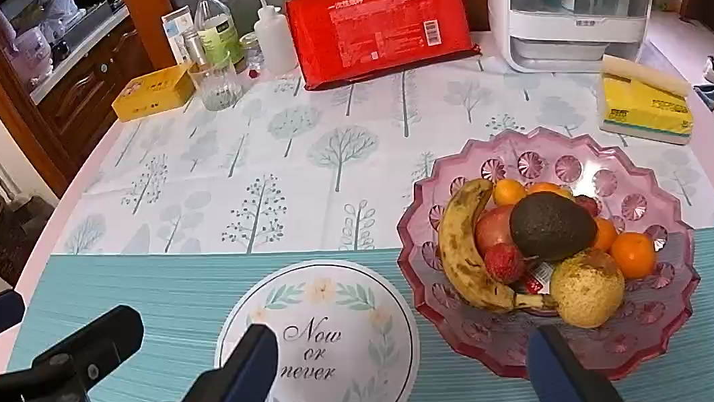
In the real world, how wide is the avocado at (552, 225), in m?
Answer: approx. 0.056 meters
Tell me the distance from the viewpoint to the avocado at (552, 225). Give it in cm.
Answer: approx. 31.3 centimeters
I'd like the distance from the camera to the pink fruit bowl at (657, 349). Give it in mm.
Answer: approx. 255 millimeters
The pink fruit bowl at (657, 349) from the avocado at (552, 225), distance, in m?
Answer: approx. 0.131 meters
